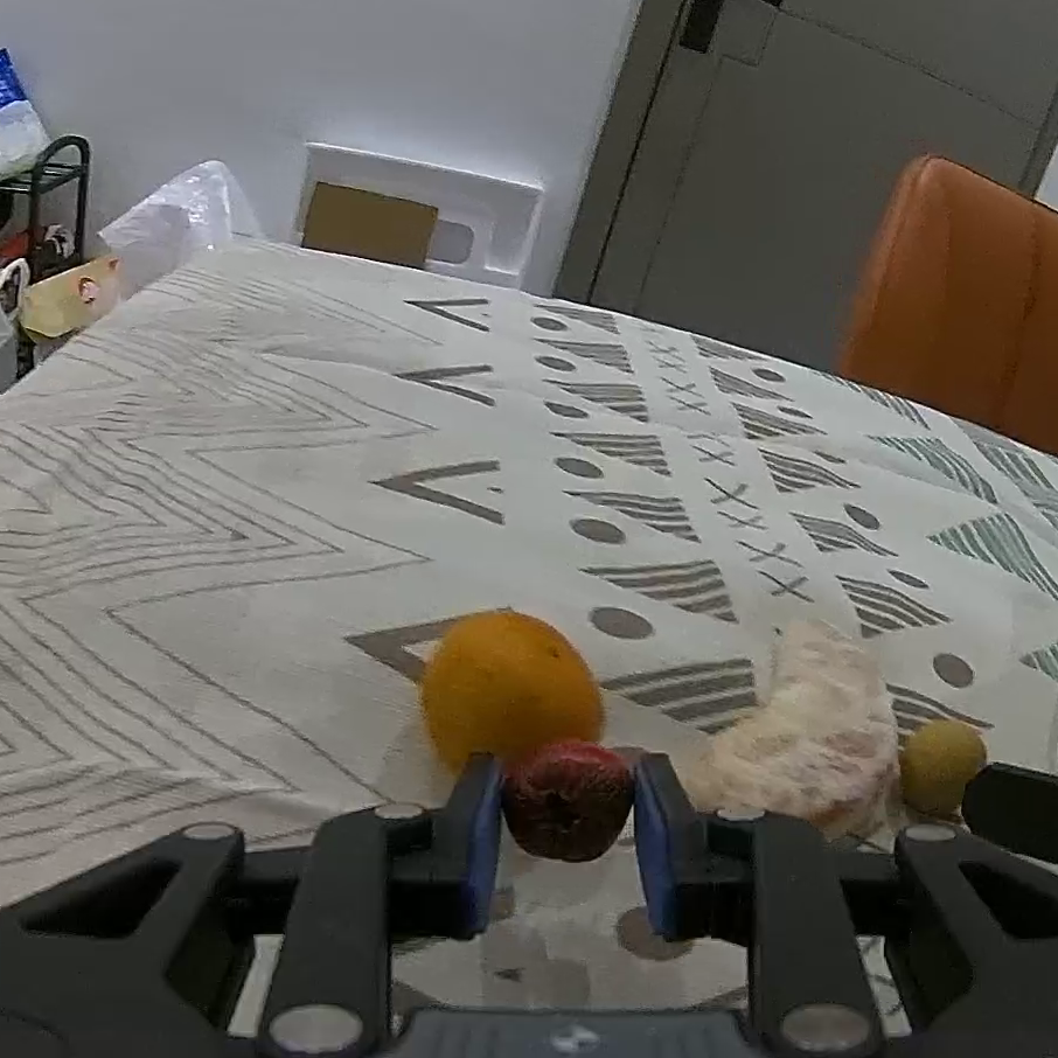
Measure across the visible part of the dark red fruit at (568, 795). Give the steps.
True span: about 2.1 cm
Edge pixels: (568, 740), (568, 861)
Span in the image = 861 - 740 = 121 px
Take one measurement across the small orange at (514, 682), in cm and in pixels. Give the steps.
True span: about 3.8 cm
Edge pixels: (421, 707), (585, 664)
Span in the image = sqrt((585 - 421)^2 + (707 - 664)^2) = 170 px
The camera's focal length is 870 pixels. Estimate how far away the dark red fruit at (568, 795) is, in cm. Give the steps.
Depth = focal length * true span / span in the image = 870 * 2.1 / 121 = 15.1 cm
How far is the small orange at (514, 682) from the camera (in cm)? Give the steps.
Depth = focal length * true span / span in the image = 870 * 3.8 / 170 = 19.4 cm
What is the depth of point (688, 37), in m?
1.366
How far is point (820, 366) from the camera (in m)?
1.736
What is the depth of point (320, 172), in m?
1.454
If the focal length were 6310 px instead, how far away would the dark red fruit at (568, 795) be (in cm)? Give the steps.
Depth = focal length * true span / span in the image = 6310 * 2.1 / 121 = 109.5 cm
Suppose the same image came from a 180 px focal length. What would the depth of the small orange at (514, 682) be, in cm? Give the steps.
Depth = focal length * true span / span in the image = 180 * 3.8 / 170 = 4.0 cm
